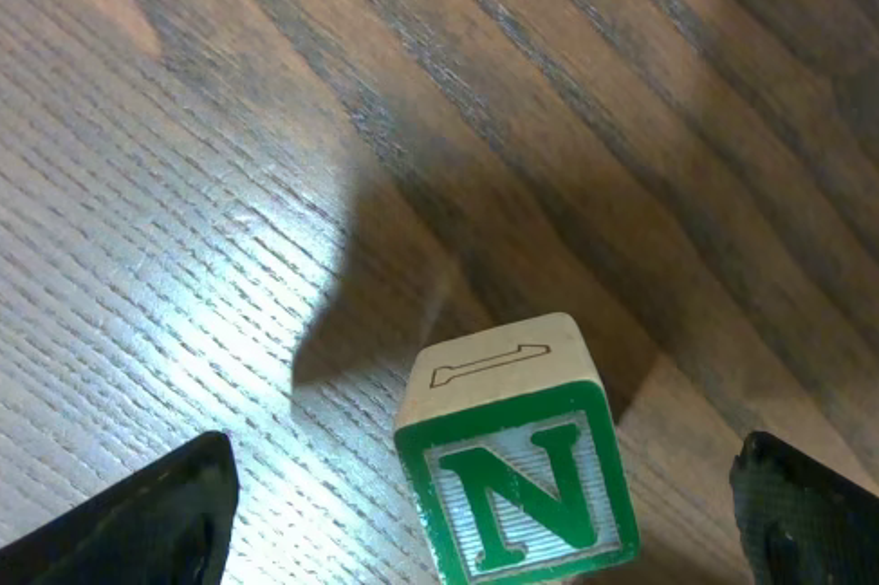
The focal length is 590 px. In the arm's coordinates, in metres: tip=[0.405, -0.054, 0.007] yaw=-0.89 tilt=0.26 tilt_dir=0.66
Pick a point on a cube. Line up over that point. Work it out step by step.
Cube: pixel (504, 432)
Going straight down, the gripper lands at: (473, 468)
Error right in the picture ≈ 0.004 m
Error up in the picture ≈ 0.013 m
Picture right, in the arm's axes = (cos(yaw), sin(yaw)) = (cos(-0.89), sin(-0.89)) = (0.629, -0.777)
Picture up, in the arm's axes = (-sin(yaw), cos(yaw)) = (0.777, 0.629)
Move = error right × picture right + error up × picture up = 0.004 × (0.629, -0.777) + 0.013 × (0.777, 0.629) = (0.013, 0.005) m
Goal = tip + move = (0.405, -0.054) + (0.013, 0.005) = (0.418, -0.049) m
Length of the move = √(0.013² + 0.005²) = 0.014 m
Lined up already (within 0.02 m)? 0.014 < 0.02, so yes
